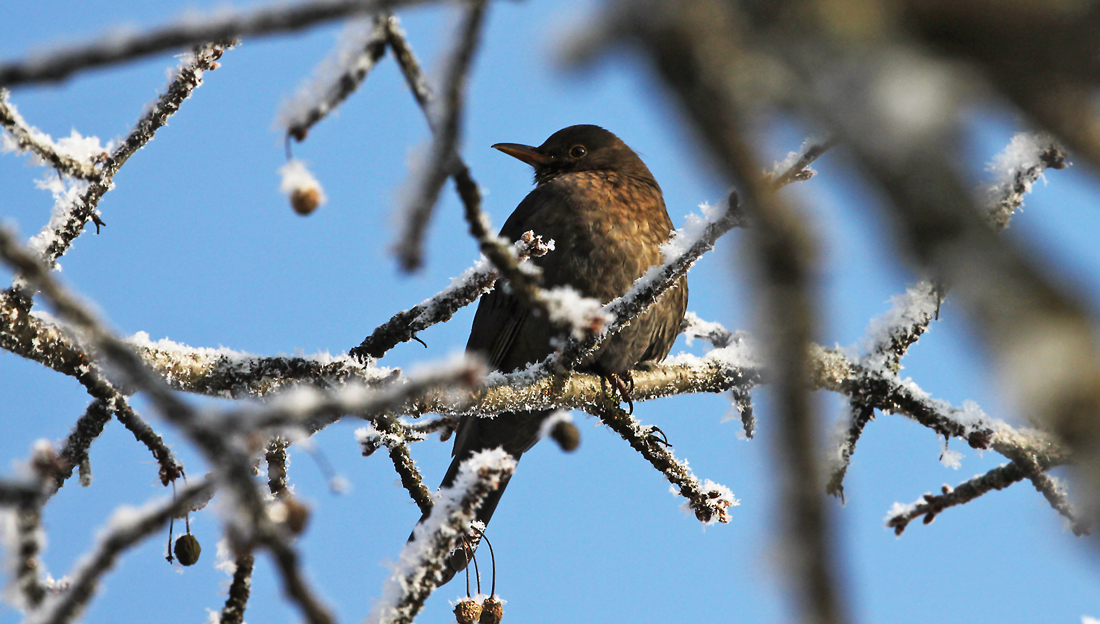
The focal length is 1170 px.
Q1. In three-dimensional space, how far apart are the blackbird located at 586,261 and the point at 780,28?
A1. 29.3 cm

Q2. Let me know the depth of the point at 895,64.
A2. 20.5 cm

Q3. Need the closer of the point at 780,28 and the blackbird to the camera.
A3. the point at 780,28

Q4. How far away from the viewer does the point at 414,222 sit?
A4. 24.2 cm

